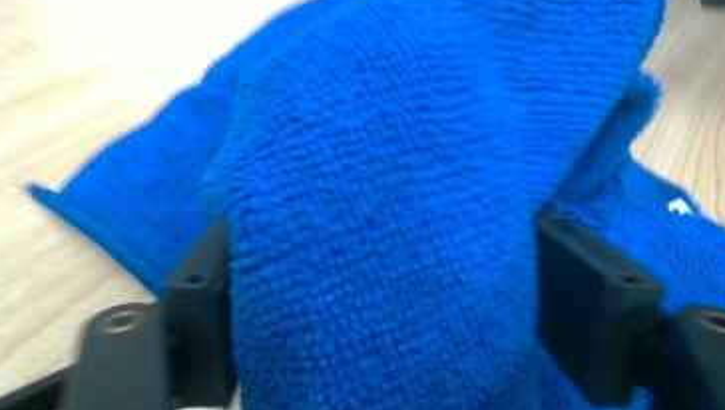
Prompt: Camera-to-cloth at <399, 172> range? Round it.
Response: Approximately 7 centimeters

Prompt: What's the z-distance of pixel <375, 130> from the camera? Round it.
Response: Approximately 7 centimeters

Prompt: In this picture, how far from the camera is pixel <168, 58>? Round it.
Response: Approximately 16 centimeters

Prompt: distance from camera to pixel <176, 229>? Round it.
Response: Approximately 11 centimeters

Prompt: What's the spatial distance between pixel <168, 58> and pixel <375, 130>? Round it.
Response: Approximately 13 centimeters

Prompt: How far is pixel <180, 301> from where the picture was taken? Round it.
Response: Approximately 6 centimeters

Prompt: Find the depth of pixel <486, 6>. Round it.
Response: Approximately 8 centimeters

Prompt: Distance of pixel <600, 385> from the lens? Round it.
Response: Approximately 7 centimeters

